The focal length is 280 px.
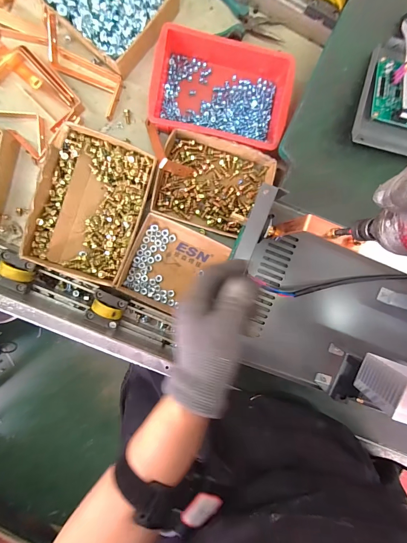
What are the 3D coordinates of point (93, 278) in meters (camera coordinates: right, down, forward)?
(-0.177, 0.011, 0.448)

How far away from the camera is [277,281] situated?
0.409 metres

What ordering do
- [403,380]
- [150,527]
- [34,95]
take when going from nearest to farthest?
[150,527]
[403,380]
[34,95]

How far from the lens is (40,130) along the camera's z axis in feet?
1.440

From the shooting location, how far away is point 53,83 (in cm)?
43.4

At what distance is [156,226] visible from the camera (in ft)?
1.537

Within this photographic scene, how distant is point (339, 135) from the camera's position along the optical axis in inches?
15.58

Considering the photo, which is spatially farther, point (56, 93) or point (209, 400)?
point (56, 93)

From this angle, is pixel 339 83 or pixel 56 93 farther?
pixel 56 93

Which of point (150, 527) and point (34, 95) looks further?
point (34, 95)

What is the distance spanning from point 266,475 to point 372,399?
14.5 cm

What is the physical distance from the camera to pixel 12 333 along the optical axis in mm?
1188

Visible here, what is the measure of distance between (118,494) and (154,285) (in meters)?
0.292

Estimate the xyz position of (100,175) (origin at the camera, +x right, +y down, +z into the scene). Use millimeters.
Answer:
(-162, -151, 440)

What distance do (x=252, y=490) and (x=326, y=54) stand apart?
538mm

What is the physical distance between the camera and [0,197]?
1.437 ft

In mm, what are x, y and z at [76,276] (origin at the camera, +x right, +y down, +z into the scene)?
(-203, 9, 446)

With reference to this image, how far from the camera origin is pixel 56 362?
49.96 inches

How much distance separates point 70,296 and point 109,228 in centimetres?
13.1

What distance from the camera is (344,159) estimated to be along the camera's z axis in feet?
1.305

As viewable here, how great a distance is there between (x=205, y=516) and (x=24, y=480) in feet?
4.730

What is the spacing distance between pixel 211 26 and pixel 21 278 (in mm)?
497

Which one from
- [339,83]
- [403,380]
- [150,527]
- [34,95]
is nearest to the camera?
[150,527]
